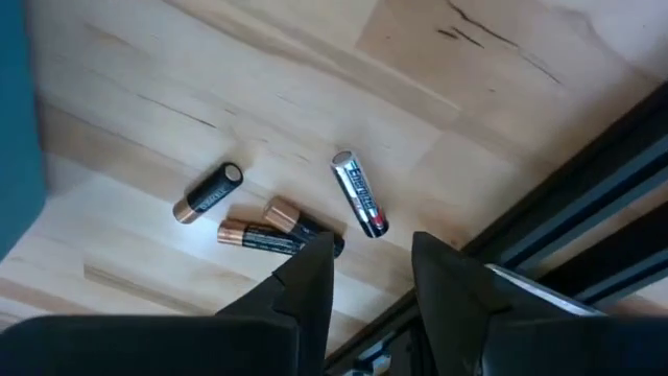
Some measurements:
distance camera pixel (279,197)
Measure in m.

About 0.186 m.

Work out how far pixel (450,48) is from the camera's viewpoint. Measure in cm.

Around 12.7 cm.

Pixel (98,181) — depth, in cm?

That's 19.6 cm.

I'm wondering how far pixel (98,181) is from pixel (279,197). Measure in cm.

About 10.8 cm apart.

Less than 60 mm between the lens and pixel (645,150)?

No.

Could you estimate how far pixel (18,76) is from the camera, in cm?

The depth is 14.1 cm.

